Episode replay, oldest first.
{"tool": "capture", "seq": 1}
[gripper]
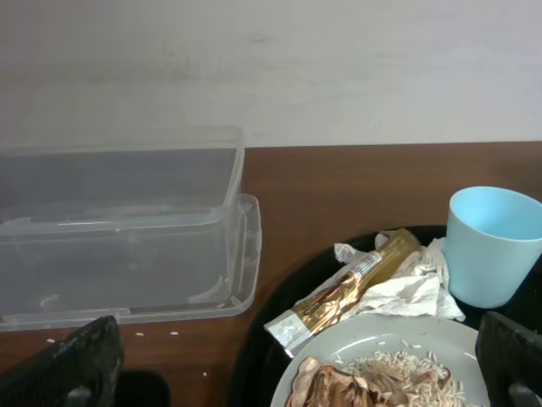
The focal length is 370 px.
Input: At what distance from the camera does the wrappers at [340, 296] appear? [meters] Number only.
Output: 0.288
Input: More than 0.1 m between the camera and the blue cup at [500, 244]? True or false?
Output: true
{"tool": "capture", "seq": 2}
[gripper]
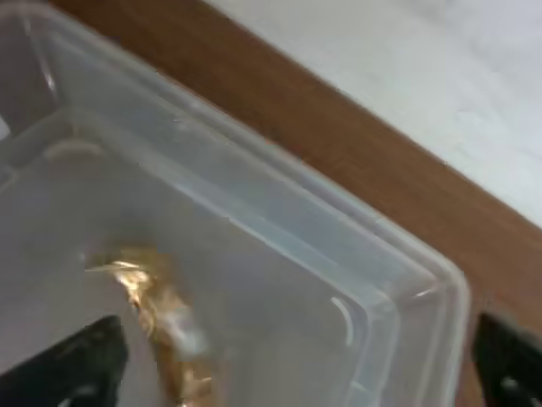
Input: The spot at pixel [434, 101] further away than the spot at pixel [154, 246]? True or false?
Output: true
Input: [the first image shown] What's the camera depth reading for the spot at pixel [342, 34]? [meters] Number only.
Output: 0.536
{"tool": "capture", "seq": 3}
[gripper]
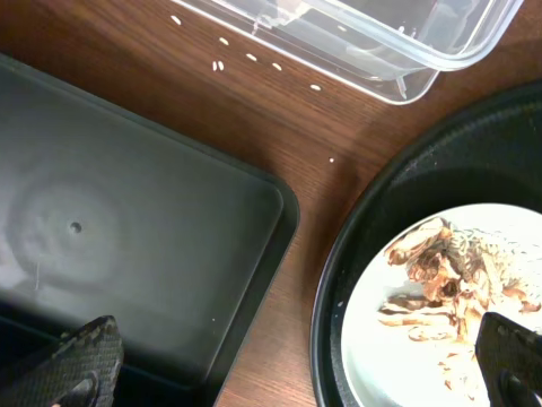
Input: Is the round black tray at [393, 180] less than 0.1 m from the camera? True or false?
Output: false
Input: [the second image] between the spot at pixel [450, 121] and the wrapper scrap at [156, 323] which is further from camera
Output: spot at pixel [450, 121]
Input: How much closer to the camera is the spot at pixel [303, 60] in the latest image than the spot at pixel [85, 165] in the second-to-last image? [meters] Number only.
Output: 0.065
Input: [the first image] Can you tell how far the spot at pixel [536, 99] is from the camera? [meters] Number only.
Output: 0.575
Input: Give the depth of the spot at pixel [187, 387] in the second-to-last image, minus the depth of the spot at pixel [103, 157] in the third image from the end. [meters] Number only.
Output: -0.191
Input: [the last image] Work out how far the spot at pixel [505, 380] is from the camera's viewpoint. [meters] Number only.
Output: 0.079
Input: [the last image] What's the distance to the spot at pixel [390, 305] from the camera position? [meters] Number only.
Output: 0.253
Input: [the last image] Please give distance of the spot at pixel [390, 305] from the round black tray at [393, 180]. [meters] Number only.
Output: 0.089
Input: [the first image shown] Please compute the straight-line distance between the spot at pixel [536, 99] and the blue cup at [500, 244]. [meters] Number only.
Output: 0.477
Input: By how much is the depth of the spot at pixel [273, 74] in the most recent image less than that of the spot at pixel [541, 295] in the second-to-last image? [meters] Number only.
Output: 0.097
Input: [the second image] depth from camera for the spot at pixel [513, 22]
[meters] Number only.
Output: 0.264
